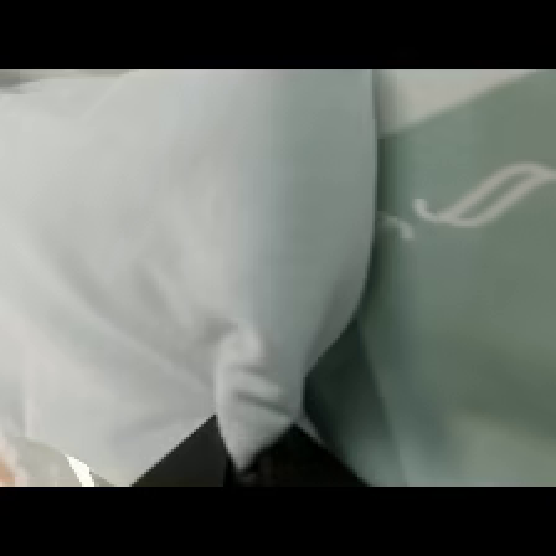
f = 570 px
The photo places the spot at (527,418) at a depth of 0.129 meters.
Between the spot at (522,242) and the spot at (405,428), the one more in the foreground is the spot at (522,242).
The distance between the lens and the spot at (462,304) is 0.130 meters.
